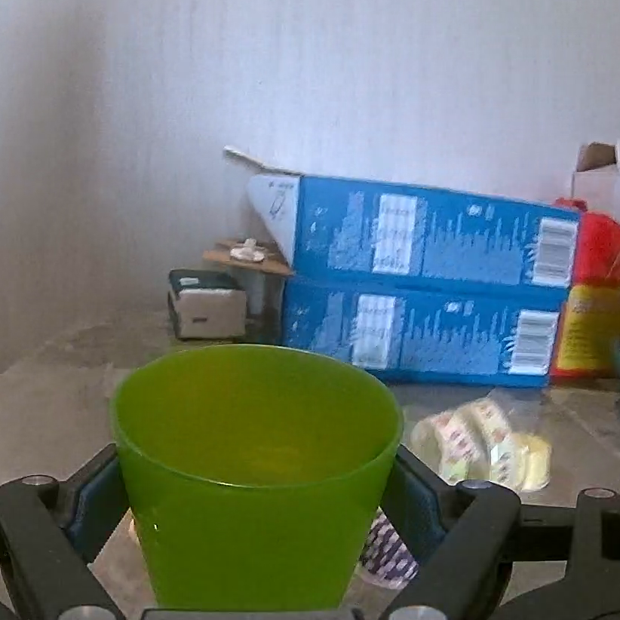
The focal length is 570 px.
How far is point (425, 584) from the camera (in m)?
0.065
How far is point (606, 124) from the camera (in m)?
0.752
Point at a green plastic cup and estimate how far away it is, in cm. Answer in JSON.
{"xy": [256, 457], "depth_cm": 16.0}
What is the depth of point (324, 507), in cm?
10.6
